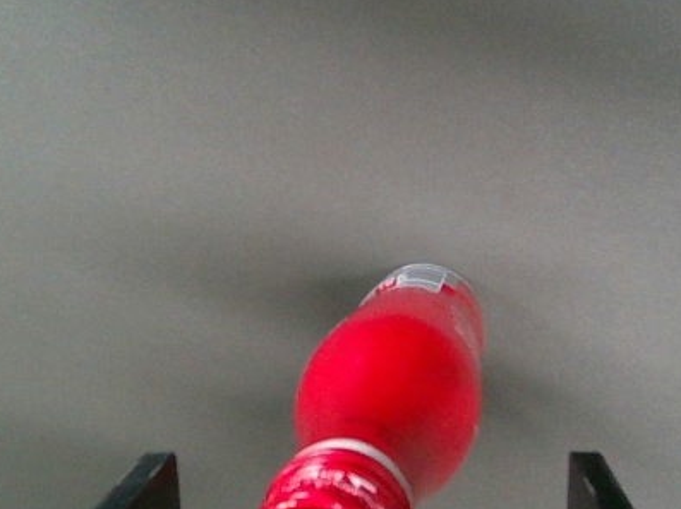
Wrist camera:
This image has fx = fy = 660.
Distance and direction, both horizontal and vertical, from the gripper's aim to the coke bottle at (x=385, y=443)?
0.005 metres to the right, 0.013 metres up.
